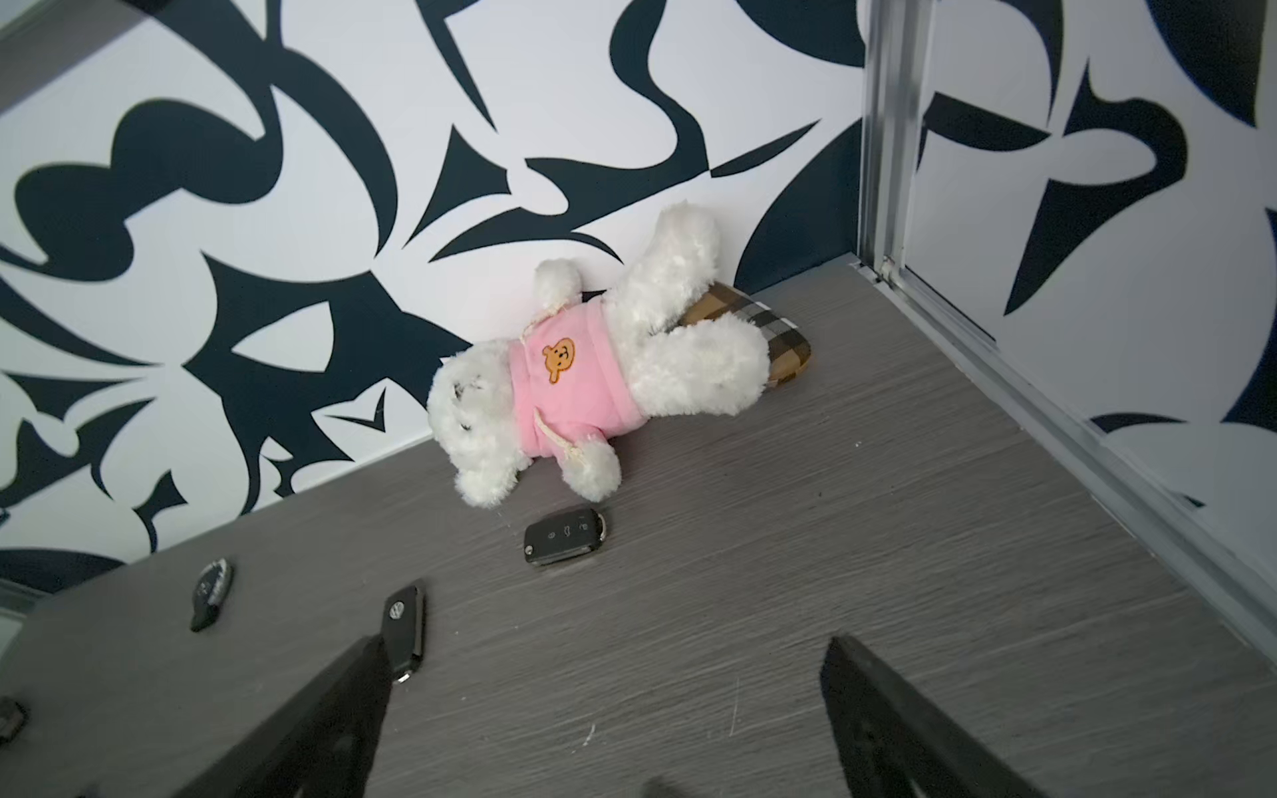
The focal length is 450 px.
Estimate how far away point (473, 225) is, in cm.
43.4
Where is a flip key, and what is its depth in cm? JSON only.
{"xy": [566, 534], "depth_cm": 37.0}
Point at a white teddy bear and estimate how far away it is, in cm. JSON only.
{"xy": [587, 387], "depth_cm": 38.1}
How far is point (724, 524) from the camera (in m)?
0.344
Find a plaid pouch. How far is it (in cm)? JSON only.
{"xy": [791, 352], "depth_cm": 38.8}
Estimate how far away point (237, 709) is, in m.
0.400
